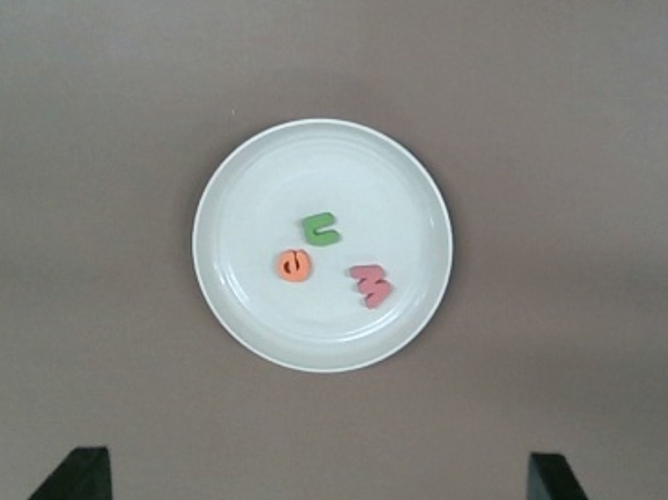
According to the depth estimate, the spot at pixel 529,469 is 14.6 centimetres from the camera.
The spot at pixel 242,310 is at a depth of 57.5 centimetres.
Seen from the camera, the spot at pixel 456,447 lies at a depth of 59.4 centimetres.
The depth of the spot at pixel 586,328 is 56.2 centimetres.
